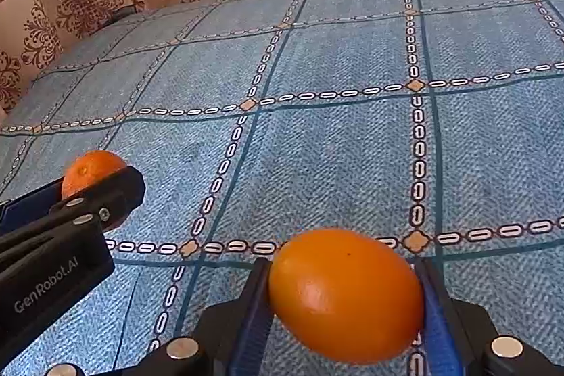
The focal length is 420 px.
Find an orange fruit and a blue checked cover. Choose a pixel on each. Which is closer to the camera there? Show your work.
Orange fruit: pixel (343, 291), depth ≈ 9.8 cm
Blue checked cover: pixel (441, 111), depth ≈ 26.6 cm
Depths: 9.8 < 26.6
Closer to the camera: orange fruit
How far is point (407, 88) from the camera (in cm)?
28.7
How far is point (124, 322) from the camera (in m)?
0.192
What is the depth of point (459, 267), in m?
0.185
